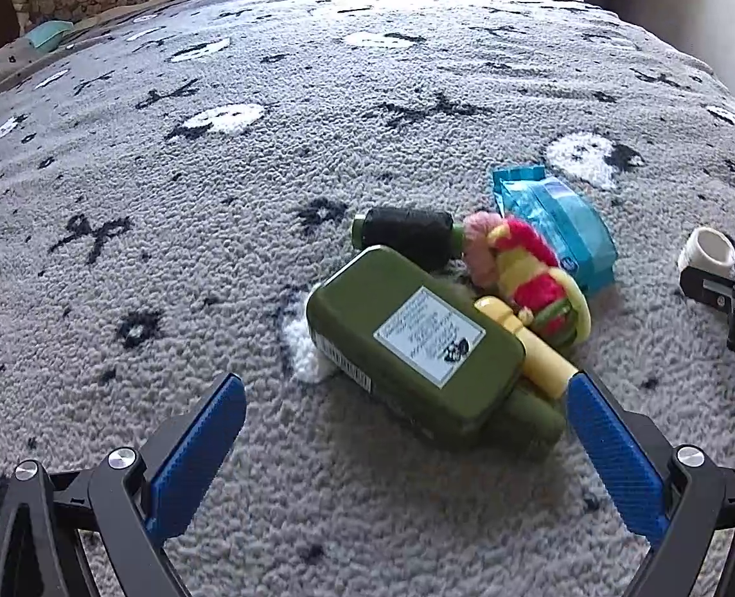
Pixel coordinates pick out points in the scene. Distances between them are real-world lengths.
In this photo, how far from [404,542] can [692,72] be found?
0.735 meters

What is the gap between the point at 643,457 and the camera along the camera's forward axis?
66 mm

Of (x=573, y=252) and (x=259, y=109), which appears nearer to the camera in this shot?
(x=573, y=252)

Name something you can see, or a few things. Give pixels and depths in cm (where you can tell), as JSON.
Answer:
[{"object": "grey patterned blanket", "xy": [216, 247], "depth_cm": 20.7}, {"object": "blue packet", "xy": [556, 224], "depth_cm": 18.5}, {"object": "black spool", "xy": [408, 236], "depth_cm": 18.0}, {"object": "flat olive-green bottle", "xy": [413, 337], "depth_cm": 13.8}, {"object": "cream tube", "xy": [531, 348]}]

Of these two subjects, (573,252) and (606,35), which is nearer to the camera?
(573,252)

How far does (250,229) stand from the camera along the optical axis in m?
0.215

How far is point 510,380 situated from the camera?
130 mm

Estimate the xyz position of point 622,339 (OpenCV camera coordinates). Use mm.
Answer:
(121, 22, 161)

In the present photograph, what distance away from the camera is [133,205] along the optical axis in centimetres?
23.9

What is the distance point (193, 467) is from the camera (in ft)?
0.271

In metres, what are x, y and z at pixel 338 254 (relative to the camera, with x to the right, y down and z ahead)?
(-0.015, -0.022, 0.200)

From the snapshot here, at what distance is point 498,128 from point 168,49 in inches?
19.90

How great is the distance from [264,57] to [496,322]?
0.401 metres

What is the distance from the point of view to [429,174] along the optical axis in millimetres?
238

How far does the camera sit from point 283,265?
0.197 m

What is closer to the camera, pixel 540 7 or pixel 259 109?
pixel 259 109

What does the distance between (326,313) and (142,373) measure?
0.319 feet

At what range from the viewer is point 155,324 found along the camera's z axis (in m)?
0.178
